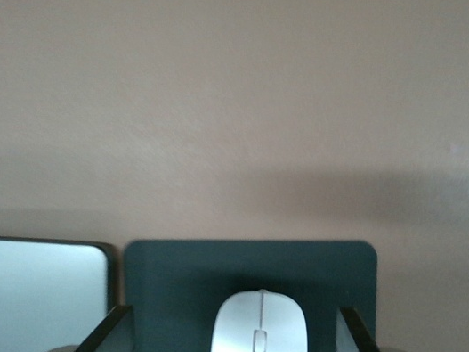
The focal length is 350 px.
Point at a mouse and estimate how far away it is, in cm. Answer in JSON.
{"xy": [259, 342], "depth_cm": 20.4}
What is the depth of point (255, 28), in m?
0.213
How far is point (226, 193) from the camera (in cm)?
21.9
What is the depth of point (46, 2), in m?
0.219
